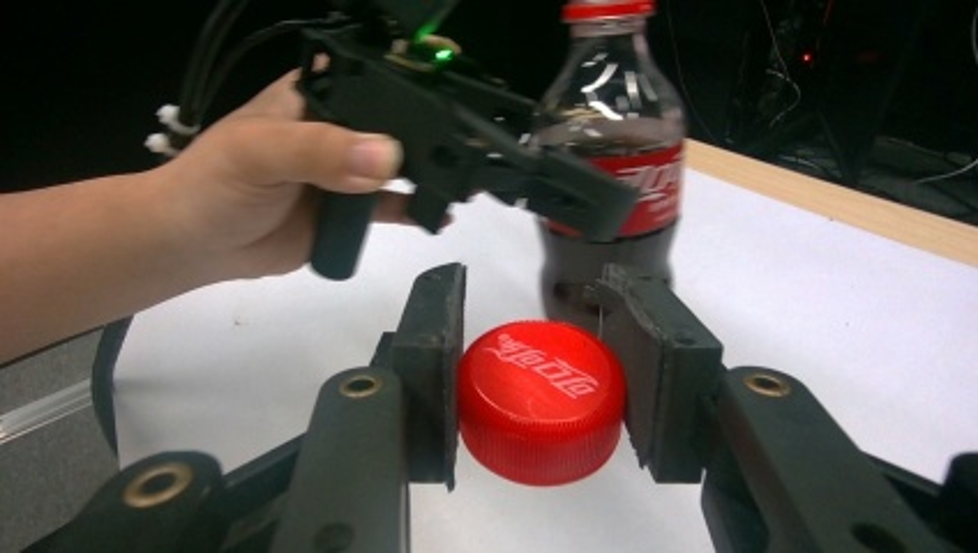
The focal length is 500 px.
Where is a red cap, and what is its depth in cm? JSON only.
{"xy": [540, 379], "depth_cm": 8.4}
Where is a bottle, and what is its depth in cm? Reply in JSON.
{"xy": [610, 109], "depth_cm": 18.4}
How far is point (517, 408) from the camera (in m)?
0.078
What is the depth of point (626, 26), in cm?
18.3
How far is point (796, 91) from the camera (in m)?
1.713
